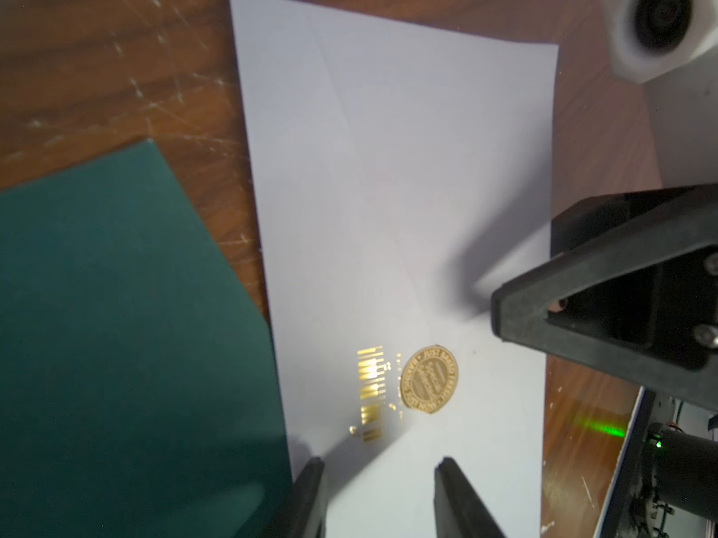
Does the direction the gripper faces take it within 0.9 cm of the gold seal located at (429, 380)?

No.

